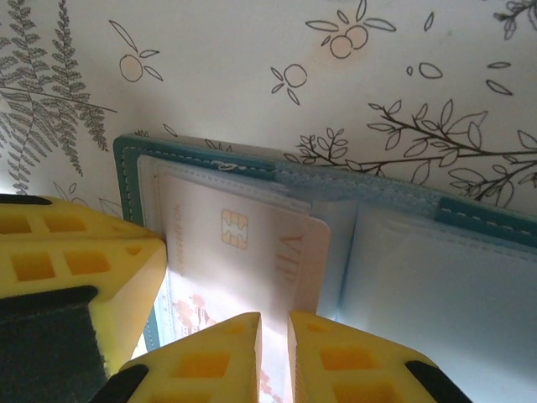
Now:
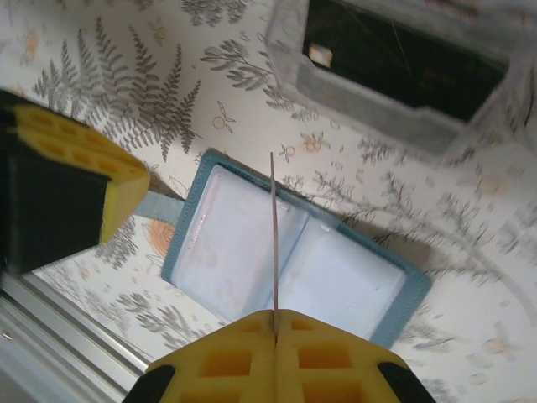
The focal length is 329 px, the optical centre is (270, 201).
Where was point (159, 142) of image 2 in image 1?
[57, 144]
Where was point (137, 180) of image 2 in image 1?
moved
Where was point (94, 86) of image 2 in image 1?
out of view
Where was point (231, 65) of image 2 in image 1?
out of view
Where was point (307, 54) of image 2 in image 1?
out of view
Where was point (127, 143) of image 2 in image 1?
[19, 160]
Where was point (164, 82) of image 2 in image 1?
[11, 24]
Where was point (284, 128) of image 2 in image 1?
[264, 25]
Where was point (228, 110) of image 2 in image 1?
[137, 32]
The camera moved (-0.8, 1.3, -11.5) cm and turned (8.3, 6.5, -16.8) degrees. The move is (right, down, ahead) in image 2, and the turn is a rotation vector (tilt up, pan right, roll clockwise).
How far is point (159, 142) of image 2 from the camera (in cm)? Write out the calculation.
Match in image 1: (57, 144)
Lens distortion: small
Without the rotation = (57, 144) rotated by (-8.3, -6.5, 16.8) degrees = (28, 122)
Disparity in x = 28 − 159 = -131 px
Pixels from centre = 28 − 270 = -242 px
Depth = (focal length × move right − pixels from centre × move ahead) ÷ disparity = (329 × (-0.8) − (-242) × (-11.5)) ÷ (-131) = (-263.2 − 2783) ÷ (-131) = -3046.2 ÷ (-131) = 23.3 cm
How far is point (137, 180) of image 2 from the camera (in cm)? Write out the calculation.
Match in image 1: it moved, so can't triangulate
Estimated depth ≈ 16.1 cm
